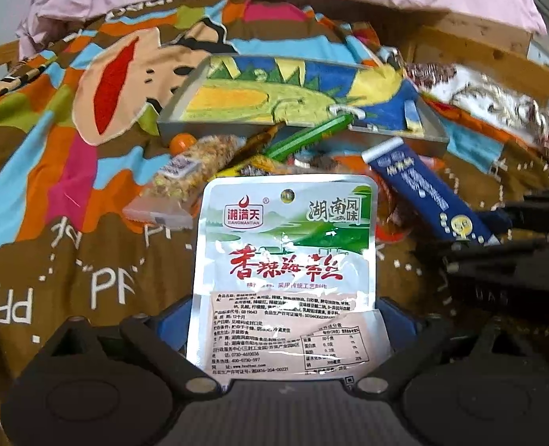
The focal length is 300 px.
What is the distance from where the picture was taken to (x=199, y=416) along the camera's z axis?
49mm

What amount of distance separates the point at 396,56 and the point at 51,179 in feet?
2.337

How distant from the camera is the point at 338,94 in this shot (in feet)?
1.460

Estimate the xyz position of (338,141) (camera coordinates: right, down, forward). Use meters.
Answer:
(0.070, -0.091, 0.312)

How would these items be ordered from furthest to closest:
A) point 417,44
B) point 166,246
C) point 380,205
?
1. point 417,44
2. point 380,205
3. point 166,246

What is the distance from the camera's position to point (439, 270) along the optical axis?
0.609ft

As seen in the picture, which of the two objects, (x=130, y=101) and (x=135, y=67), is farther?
(x=135, y=67)

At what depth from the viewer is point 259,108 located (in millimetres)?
395

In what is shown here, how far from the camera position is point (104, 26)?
45.2 centimetres

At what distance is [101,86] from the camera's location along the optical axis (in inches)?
14.78

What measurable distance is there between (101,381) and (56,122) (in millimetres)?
370

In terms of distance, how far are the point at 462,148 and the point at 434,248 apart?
25.3 cm

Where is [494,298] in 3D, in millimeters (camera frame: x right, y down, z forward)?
(98, 34, 101)

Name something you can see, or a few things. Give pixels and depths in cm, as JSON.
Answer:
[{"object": "white pouch", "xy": [285, 255], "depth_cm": 14.6}]

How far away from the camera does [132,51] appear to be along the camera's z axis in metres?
0.424

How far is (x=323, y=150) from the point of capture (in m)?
0.319

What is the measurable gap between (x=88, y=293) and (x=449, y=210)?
0.243 meters

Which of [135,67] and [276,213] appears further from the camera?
[135,67]
